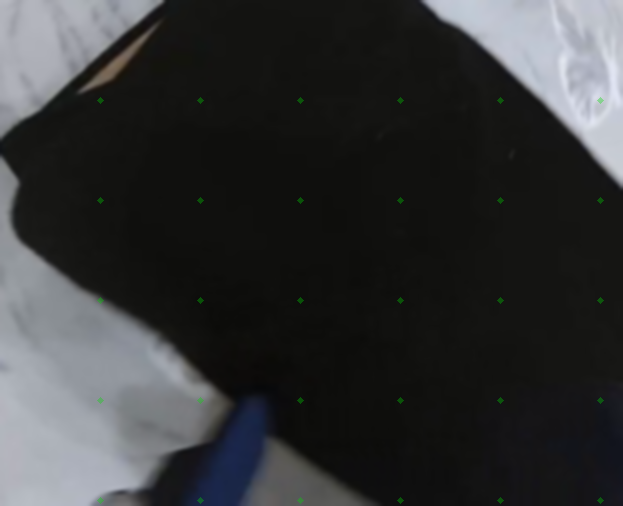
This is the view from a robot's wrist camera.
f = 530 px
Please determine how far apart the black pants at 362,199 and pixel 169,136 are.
around 7.3 centimeters

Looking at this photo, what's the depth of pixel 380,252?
around 19.2 centimeters

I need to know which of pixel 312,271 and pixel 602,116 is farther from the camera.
pixel 602,116

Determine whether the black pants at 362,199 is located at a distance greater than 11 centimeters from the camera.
yes

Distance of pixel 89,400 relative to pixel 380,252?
around 11.3 centimeters

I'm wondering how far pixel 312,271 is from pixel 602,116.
around 25.4 centimeters

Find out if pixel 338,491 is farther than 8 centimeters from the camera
yes

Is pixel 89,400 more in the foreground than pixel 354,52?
yes

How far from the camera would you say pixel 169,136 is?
around 17.0 centimeters

